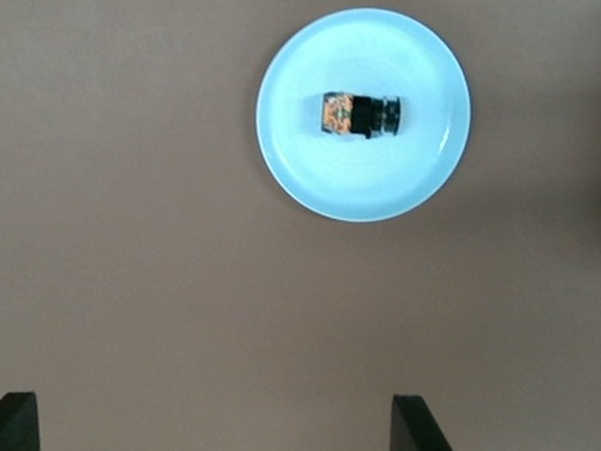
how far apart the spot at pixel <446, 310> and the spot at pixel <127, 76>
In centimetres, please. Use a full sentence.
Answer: The actual distance between the spot at pixel <446, 310> and the spot at pixel <127, 76> is close to 37.5 cm.
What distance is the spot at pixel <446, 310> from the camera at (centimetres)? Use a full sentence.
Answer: The spot at pixel <446, 310> appears at a camera distance of 59.6 cm.
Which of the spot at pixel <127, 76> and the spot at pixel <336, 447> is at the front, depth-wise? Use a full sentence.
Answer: Looking at the spot at pixel <127, 76> and the spot at pixel <336, 447>, the camera sits closer to the spot at pixel <127, 76>.
